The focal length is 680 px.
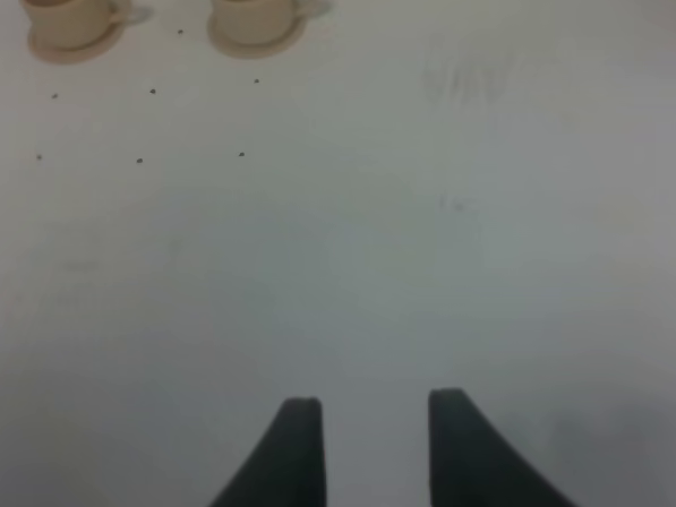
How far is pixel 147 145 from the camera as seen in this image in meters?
0.448

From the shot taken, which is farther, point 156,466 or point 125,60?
point 125,60

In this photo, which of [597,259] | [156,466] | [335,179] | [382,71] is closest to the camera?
[156,466]

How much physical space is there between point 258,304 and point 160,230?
0.274ft

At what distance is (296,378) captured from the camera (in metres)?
0.344

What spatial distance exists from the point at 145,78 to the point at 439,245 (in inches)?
9.83

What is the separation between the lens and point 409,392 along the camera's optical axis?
1.096 feet

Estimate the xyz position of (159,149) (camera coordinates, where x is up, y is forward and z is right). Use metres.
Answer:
(0.067, 0.445, -0.116)

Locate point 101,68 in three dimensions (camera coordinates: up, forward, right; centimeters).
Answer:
(13.3, 49.7, -17.1)

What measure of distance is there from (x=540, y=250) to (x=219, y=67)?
26.0 cm

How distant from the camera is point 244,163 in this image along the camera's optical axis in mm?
431

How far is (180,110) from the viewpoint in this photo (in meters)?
0.464

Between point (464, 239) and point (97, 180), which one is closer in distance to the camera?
point (464, 239)

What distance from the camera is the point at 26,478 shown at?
0.093 metres

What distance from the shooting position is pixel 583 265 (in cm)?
36.4

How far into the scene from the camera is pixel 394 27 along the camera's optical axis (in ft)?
1.608

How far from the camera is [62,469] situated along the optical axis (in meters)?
0.094

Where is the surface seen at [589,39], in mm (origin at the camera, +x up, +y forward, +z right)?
(144, 463, 169)

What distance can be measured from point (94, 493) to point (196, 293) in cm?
28.0

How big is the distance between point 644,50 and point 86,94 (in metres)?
0.379

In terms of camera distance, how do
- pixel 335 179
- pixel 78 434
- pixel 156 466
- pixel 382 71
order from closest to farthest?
pixel 78 434, pixel 156 466, pixel 335 179, pixel 382 71

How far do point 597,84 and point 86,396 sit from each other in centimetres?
35.6

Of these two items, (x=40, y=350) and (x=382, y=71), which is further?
(x=382, y=71)
